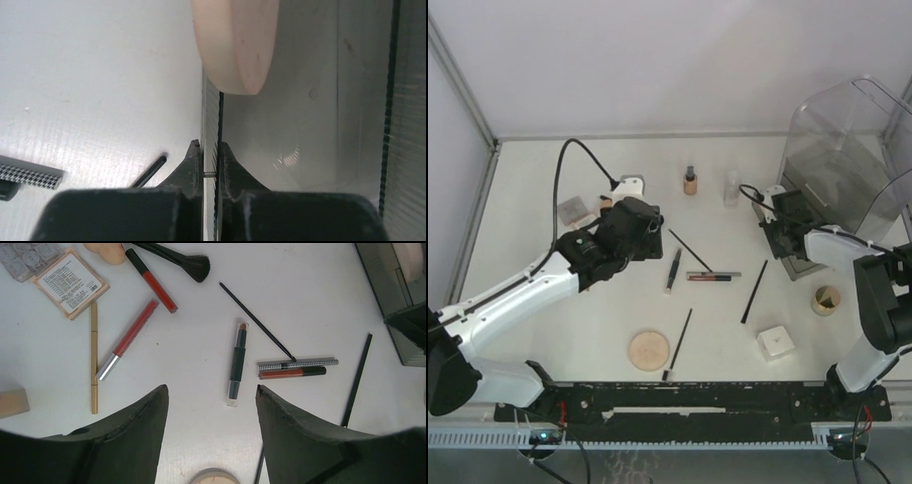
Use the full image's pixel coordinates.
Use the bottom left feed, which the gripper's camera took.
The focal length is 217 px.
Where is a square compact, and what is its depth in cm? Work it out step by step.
Pixel: (70, 283)
Edges: (52, 263), (90, 304)
Size in the image = sqrt((90 - 52)**2 + (304 - 263)**2) = 56 px
Physical size ~ 7.1 cm
Depth = focal length * physical size / size in the image = 217 * 7.1 / 56 = 27.5 cm
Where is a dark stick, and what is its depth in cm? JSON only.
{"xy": [236, 363], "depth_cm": 30.8}
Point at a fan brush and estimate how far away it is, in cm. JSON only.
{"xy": [175, 258], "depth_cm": 30.1}
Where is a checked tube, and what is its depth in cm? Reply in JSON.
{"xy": [295, 363], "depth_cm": 32.4}
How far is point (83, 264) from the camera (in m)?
0.288
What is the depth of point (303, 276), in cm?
33.6
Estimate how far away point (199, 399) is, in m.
0.314
